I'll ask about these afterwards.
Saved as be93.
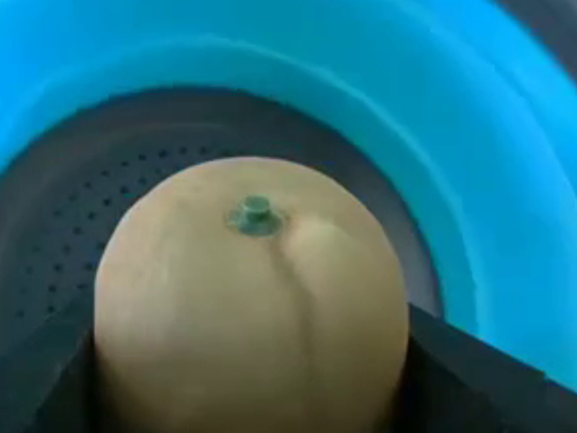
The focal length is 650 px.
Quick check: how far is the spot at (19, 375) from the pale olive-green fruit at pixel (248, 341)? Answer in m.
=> Approximately 0.027 meters.
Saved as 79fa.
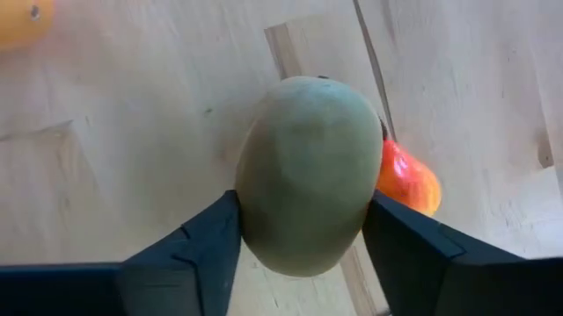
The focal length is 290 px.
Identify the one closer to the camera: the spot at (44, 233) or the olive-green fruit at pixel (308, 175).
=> The olive-green fruit at pixel (308, 175) is the nearer one.
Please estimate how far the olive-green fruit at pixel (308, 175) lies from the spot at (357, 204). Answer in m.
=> I'd say 0.018 meters.
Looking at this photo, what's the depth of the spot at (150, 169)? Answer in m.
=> It's roughly 0.121 meters from the lens.
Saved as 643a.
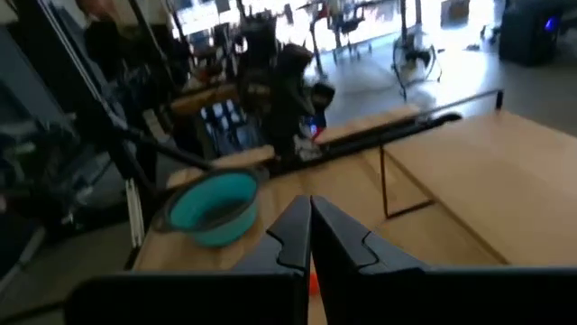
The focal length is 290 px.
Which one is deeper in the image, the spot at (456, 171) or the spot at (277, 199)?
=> The spot at (277, 199) is the farther one.
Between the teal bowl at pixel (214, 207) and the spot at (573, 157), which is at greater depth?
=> The teal bowl at pixel (214, 207), by depth.
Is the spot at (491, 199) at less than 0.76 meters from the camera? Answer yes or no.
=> yes
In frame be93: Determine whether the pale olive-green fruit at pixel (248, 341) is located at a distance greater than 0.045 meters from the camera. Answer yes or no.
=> yes
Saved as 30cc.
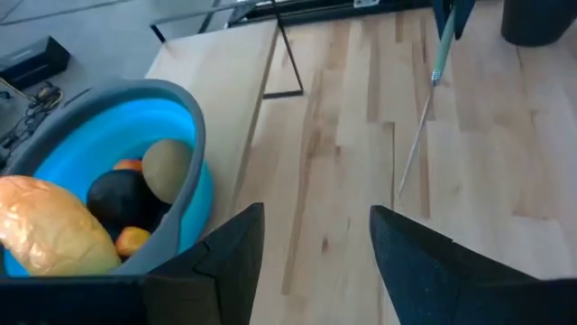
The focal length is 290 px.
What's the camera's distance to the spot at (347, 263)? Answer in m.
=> Roughly 0.358 meters.
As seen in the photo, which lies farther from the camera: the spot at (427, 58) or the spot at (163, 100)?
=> Looks like the spot at (427, 58).
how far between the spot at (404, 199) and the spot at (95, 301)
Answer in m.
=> That's roughly 0.385 meters.
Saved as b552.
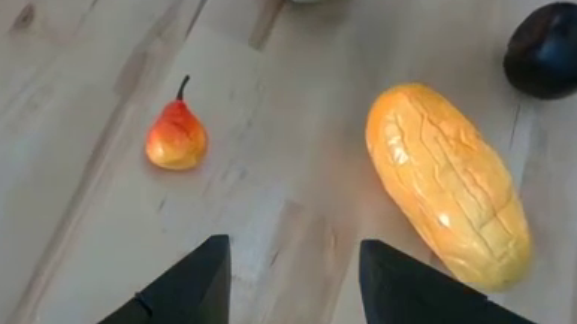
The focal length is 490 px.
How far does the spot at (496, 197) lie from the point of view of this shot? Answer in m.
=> It's roughly 0.234 meters from the lens.
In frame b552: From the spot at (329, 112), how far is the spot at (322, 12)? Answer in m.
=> I get 0.069 meters.
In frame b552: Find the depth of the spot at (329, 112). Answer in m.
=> 0.287 meters or so.
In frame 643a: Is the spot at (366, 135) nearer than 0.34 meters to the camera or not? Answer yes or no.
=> no
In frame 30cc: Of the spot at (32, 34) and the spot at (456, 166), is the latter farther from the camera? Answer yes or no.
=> no
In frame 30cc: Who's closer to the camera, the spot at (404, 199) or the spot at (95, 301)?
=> Going with the spot at (95, 301).
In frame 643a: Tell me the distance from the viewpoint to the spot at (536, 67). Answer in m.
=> I'd say 2.744 meters.
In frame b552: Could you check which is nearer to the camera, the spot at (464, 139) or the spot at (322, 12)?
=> The spot at (464, 139), by the look of it.
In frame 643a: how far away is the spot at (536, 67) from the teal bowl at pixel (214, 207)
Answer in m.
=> Best guess: 3.406 meters.
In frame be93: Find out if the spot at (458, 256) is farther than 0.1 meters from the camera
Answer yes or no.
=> yes
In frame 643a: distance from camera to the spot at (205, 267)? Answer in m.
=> Depth: 0.534 meters.
